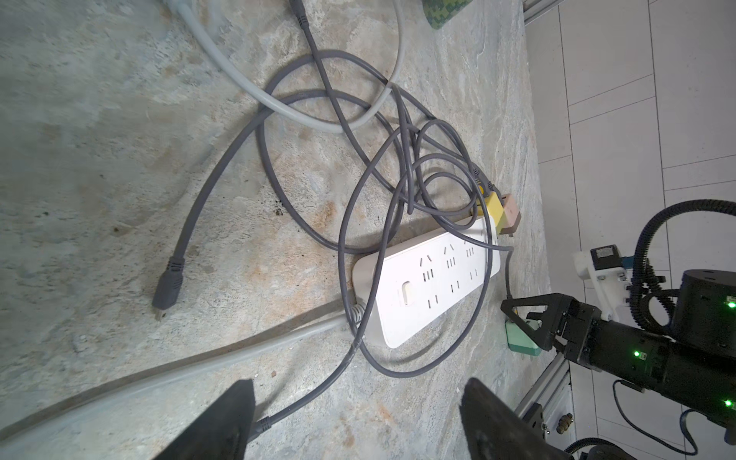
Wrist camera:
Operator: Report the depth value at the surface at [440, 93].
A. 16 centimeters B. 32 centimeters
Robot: B. 32 centimeters
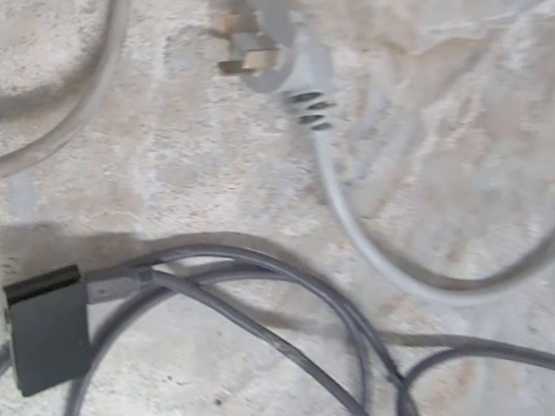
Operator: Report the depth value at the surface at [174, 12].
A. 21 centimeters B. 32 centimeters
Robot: A. 21 centimeters
